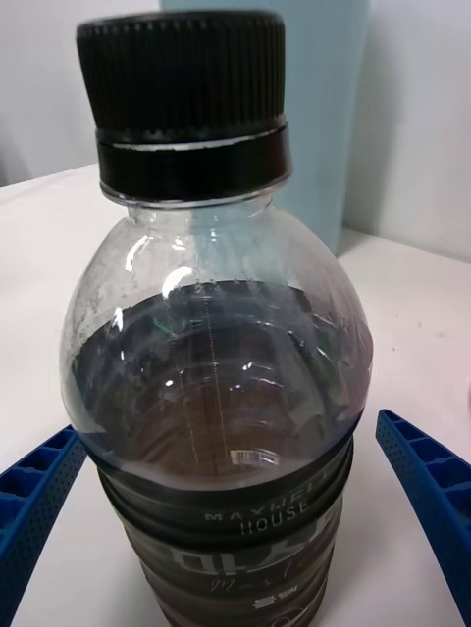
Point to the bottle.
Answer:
[226, 392]

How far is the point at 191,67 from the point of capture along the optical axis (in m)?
0.062

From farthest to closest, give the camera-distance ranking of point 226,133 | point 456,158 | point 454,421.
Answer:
point 456,158
point 454,421
point 226,133

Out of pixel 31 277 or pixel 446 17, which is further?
pixel 31 277

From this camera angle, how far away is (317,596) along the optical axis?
0.135 meters

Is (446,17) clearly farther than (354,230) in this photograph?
No

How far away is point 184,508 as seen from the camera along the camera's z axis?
7.9cm

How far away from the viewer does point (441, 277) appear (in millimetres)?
338

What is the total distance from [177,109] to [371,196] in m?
0.383

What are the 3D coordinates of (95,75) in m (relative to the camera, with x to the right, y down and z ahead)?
(-0.024, -0.043, 0.068)

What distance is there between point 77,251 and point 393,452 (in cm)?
39.5

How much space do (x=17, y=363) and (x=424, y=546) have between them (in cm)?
27.3

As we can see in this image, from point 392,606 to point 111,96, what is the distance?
0.189 meters

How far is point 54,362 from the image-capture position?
0.909 ft

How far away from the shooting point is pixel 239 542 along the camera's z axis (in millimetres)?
84

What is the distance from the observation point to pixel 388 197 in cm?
39.1

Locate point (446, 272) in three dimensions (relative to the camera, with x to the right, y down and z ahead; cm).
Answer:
(19.3, -3.9, 34.3)

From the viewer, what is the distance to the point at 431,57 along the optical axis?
31.1 centimetres
